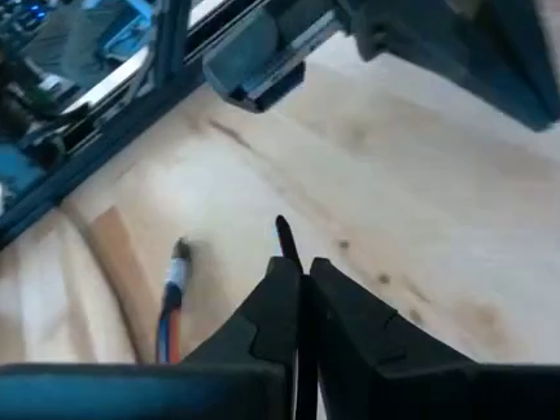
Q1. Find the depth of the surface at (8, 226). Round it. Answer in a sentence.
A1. It's about 34 cm away.

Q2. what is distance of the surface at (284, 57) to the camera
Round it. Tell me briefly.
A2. About 17 cm from the camera.

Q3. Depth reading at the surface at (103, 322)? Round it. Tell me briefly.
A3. 24 cm from the camera.

